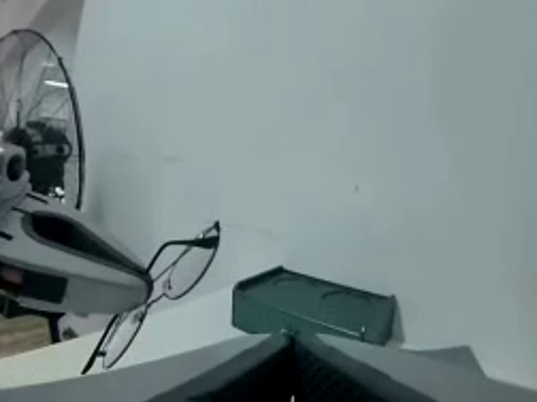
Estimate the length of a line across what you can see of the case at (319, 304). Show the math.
Real size ≈ 28.3 cm
Endpoints: (232, 296), (398, 312)
Apparent size = √((398 - 232)² + (312 - 296)²) = 167 px
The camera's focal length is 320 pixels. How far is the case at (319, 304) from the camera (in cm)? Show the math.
Depth = focal length · real size / apparent size = 320 · 28.3 / 167 = 54.2 cm
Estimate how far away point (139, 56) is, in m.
1.053
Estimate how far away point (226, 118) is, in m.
0.772
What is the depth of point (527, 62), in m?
0.412
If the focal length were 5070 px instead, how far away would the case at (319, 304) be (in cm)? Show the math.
Depth = focal length · real size / apparent size = 5070 · 28.3 / 167 = 859.2 cm
